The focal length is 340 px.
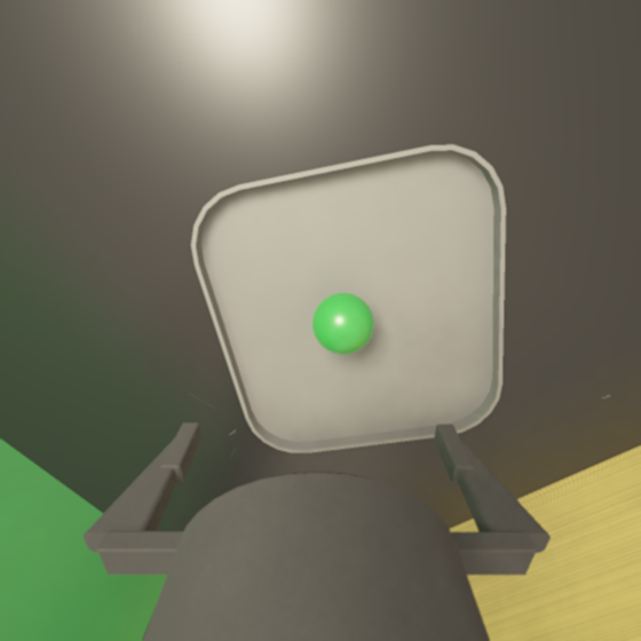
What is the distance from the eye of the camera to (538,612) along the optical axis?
0.454 meters

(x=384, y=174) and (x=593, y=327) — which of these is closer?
(x=384, y=174)

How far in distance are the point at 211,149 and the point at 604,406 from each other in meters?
0.338

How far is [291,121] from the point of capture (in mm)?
196

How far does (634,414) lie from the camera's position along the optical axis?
267 mm

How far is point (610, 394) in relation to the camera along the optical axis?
0.855 feet

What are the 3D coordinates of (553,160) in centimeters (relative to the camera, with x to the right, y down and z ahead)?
(13.6, -9.4, 20.0)

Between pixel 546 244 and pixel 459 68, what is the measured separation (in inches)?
4.61

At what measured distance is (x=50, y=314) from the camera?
0.248 meters

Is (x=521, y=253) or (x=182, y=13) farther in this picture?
(x=521, y=253)

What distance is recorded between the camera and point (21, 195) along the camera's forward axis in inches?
8.51

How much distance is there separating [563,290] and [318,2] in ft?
0.737

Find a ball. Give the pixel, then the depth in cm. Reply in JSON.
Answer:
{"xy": [342, 323], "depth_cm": 19.9}

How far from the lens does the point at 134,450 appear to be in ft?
0.972

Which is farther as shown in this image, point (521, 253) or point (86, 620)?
point (86, 620)

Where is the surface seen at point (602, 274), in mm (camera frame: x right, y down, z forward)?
(186, -31, 225)

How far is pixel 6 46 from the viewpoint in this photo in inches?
7.32

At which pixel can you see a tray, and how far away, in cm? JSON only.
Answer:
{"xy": [379, 252], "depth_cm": 22.1}

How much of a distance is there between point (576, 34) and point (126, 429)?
39.7cm
